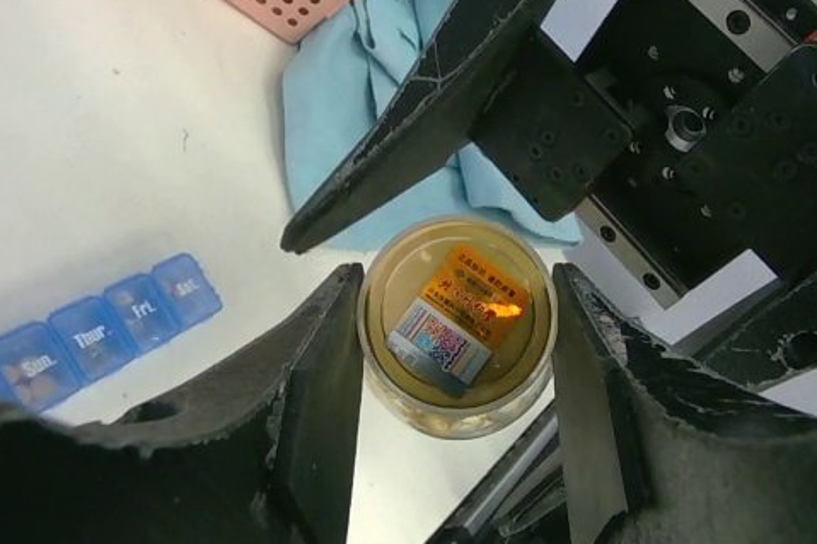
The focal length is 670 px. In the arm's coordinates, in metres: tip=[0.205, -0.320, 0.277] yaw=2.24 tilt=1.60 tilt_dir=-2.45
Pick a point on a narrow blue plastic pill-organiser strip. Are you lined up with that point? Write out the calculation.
Narrow blue plastic pill-organiser strip: at (36, 364)
Where the gripper would land if lowered vertically: (36, 524)
Error right in the picture ~ -0.030 m
Error up in the picture ~ 0.057 m
Picture right, in the arm's axes = (cos(yaw), sin(yaw)) = (cos(2.24), sin(2.24)) = (-0.620, 0.784)
Picture up, in the arm's axes = (-sin(yaw), cos(yaw)) = (-0.784, -0.620)
Move = error right * picture right + error up * picture up = -0.030 * (-0.620, 0.784) + 0.057 * (-0.784, -0.620) = (-0.026, -0.059) m
New position = tip + move = (0.205, -0.320) + (-0.026, -0.059) = (0.179, -0.379) m
Distance to move = sqrt((-0.026)**2 + (-0.059)**2) = 0.064 m
Lined up (within 0.02 m)? 0.064 >= 0.02, so no
